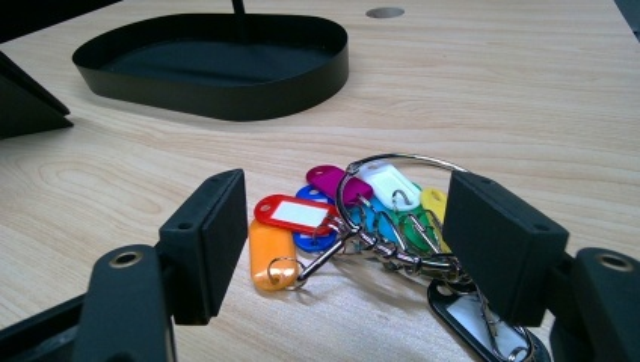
(1) Need to know the nearer one: the black oval tray at (225, 103) or the spot at (479, 53).
[a] the spot at (479, 53) [b] the black oval tray at (225, 103)
Solution: b
(2) Depth to the spot at (264, 279), please.
[a] 145 millimeters [b] 235 millimeters
Solution: a
(3) Need the closer of the spot at (272, 312) and the spot at (529, 300) to the camera.
[a] the spot at (529, 300) [b] the spot at (272, 312)
Solution: a
(4) Any idea how far the spot at (479, 53) is from the black oval tray at (225, 103)?
[a] 167 millimeters [b] 236 millimeters [c] 332 millimeters
Solution: b
(5) ok so the spot at (470, 309) and the spot at (587, 65), which one is further away from the camera in this shot
[a] the spot at (470, 309) [b] the spot at (587, 65)
Solution: b
